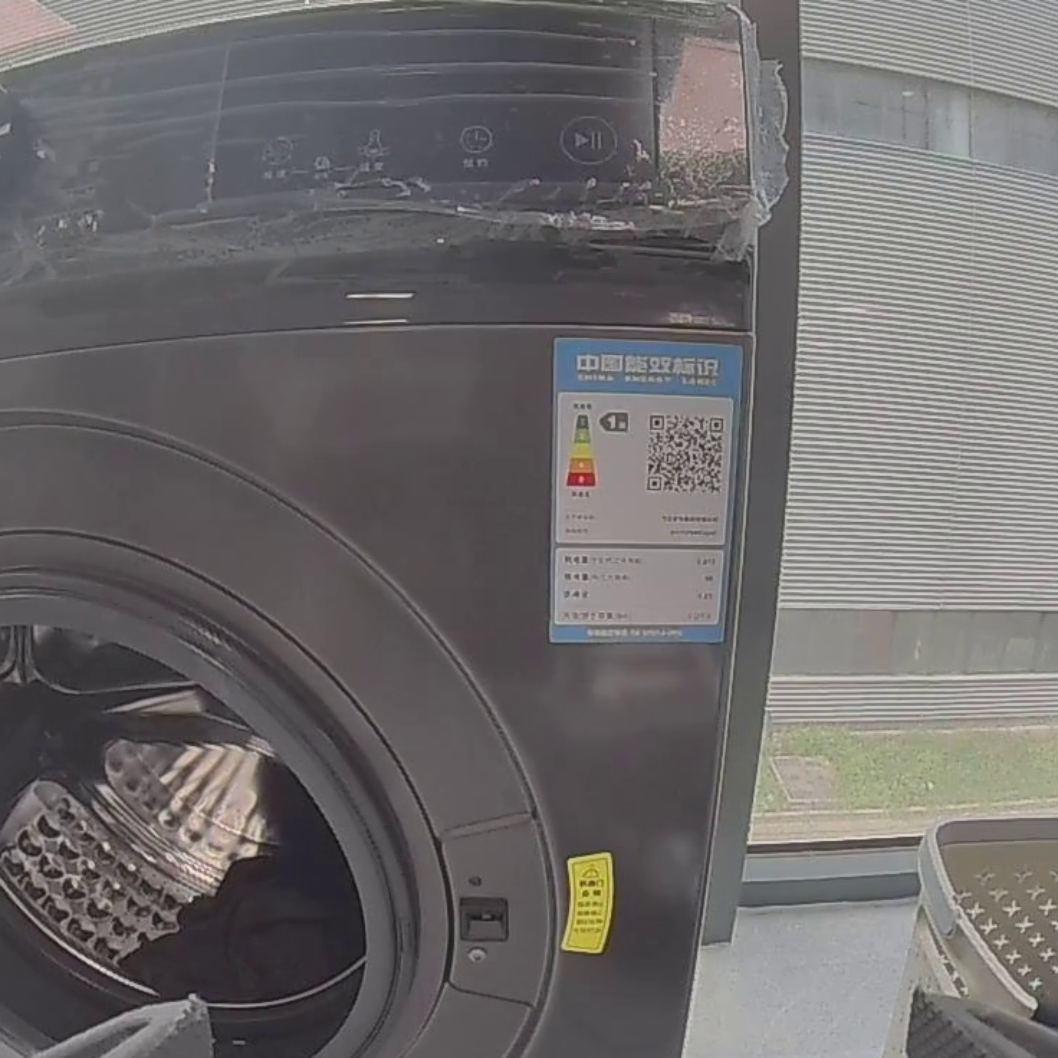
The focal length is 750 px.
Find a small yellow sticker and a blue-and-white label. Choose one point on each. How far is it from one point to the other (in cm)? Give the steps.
Small yellow sticker: at (587, 922), depth ~ 32.2 cm
Blue-and-white label: at (644, 416), depth ~ 25.6 cm
Difference across the image ~ 20.7 cm
Depth difference = 32.2 - 25.6 = 6.6 cm
Total distance = sqrt(difference across the image**2 + depth difference**2) = sqrt(20.7**2 + 6.6**2) = 21.7 cm
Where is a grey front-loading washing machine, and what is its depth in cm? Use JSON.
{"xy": [193, 469], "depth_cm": 26.3}
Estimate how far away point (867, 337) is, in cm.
85.2
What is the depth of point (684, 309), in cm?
24.4
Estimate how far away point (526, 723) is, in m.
0.293
